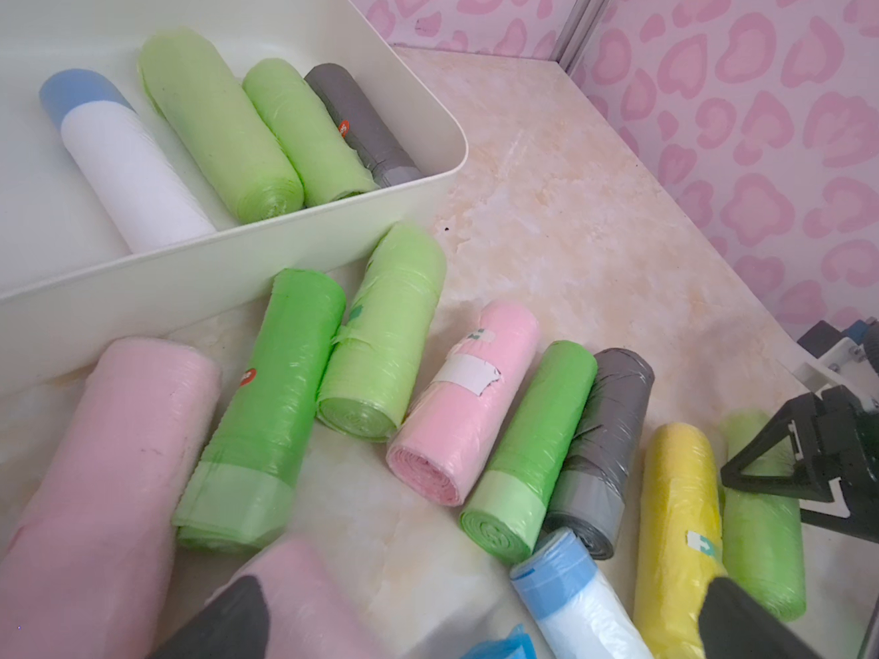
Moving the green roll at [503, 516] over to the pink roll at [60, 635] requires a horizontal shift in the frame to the left.
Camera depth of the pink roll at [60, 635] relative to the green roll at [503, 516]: closer.
